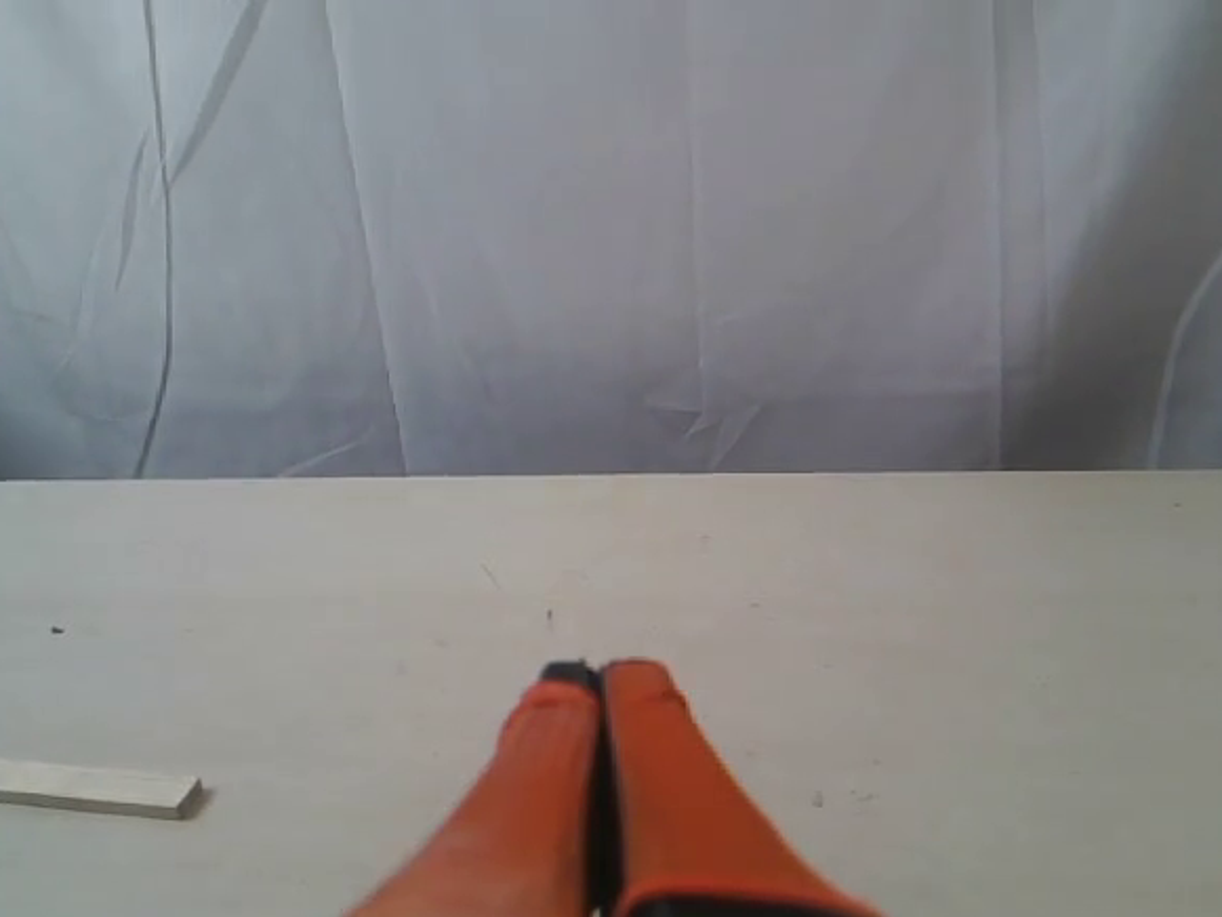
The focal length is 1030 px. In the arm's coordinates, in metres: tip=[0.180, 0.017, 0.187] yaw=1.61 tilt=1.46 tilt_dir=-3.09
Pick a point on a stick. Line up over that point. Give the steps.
Stick: pixel (70, 787)
Where the gripper would land: below the image
Gap right in the image ~ -0.241 m
Gap up in the image ~ 0.245 m
Image right, in the arm's axes = (cos(yaw), sin(yaw)) = (cos(1.61), sin(1.61)) = (-0.039, 0.999)
Image up, in the arm's axes = (-sin(yaw), cos(yaw)) = (-0.999, -0.039)
Move = gap right * image right + gap up * image up = -0.241 * (-0.039, 0.999) + 0.245 * (-0.999, -0.039) = (-0.235, -0.250) m
Goal = tip + move = (0.180, 0.017) + (-0.235, -0.250) = (-0.055, -0.233) m
Length of the move = sqrt((-0.235)**2 + (-0.250)**2) = 0.343 m
Lined up before moving (within 0.02 m)? 0.343 >= 0.02, so no
